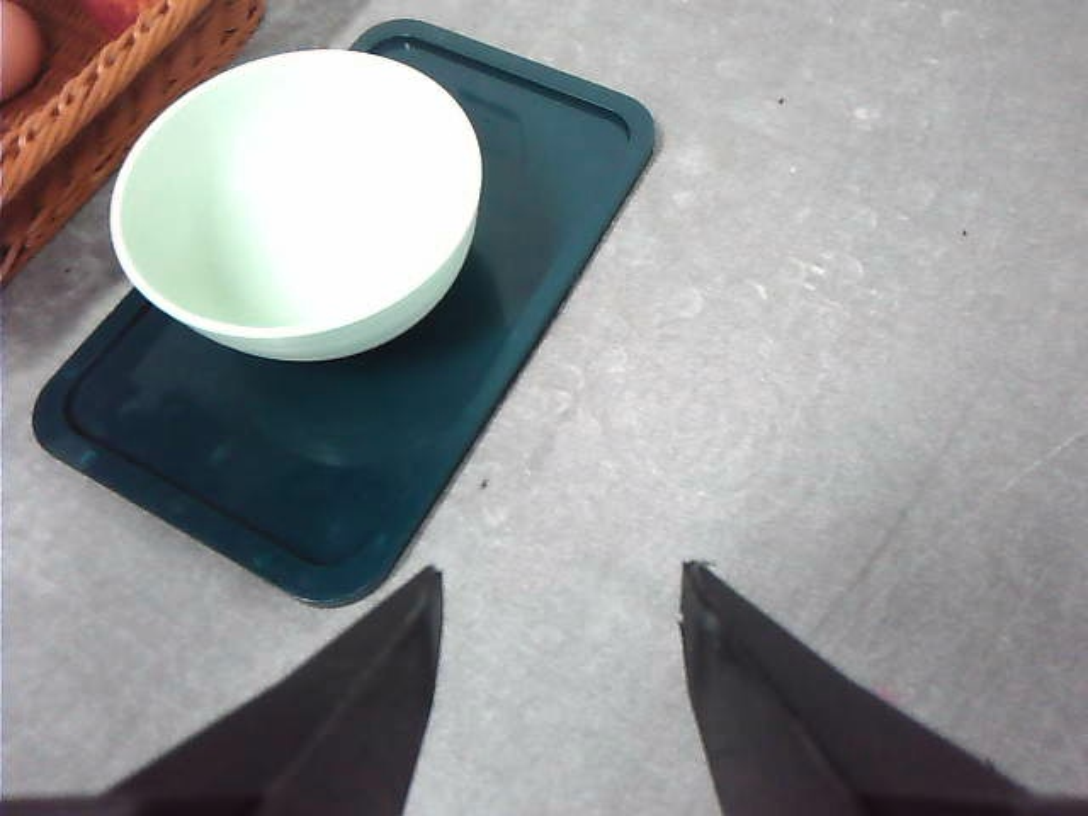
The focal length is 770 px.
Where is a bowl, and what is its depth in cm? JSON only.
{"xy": [293, 208], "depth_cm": 33.2}
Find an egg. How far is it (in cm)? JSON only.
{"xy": [21, 34], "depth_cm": 36.2}
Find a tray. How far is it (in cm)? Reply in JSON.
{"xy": [303, 468], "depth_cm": 29.7}
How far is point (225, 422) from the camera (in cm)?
30.6
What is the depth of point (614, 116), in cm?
36.5
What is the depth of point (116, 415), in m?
0.309
